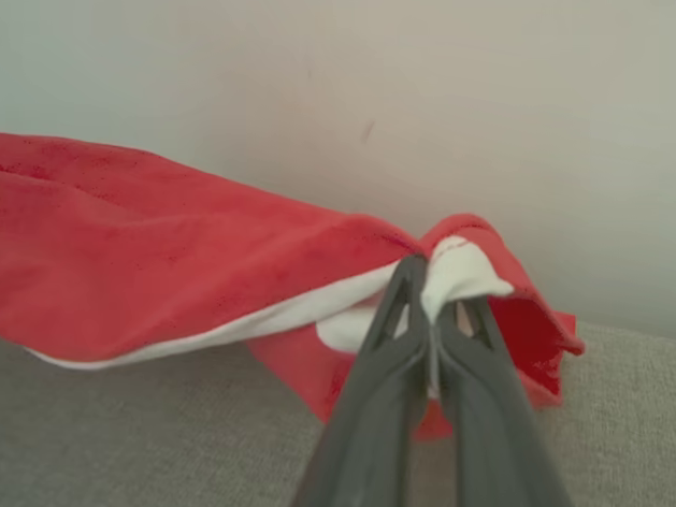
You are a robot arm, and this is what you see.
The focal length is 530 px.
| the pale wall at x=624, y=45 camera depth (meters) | 0.24 |
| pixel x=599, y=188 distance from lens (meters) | 0.30 |
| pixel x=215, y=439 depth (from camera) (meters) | 0.18 |
